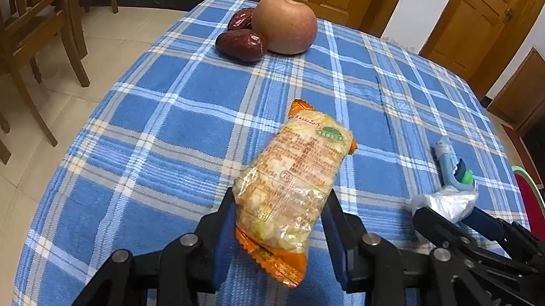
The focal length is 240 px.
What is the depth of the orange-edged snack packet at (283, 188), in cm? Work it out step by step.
Physical size: about 4.2 cm
Endpoints: (241, 171), (324, 205)
Size in pixels = sqrt((324 - 241)^2 + (205 - 171)^2) = 90 px
Distance = focal length * physical size / size in pixels = 240 * 4.2 / 90 = 11.2 cm
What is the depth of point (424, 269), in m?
0.063
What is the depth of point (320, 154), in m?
0.119
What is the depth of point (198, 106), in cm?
18.6
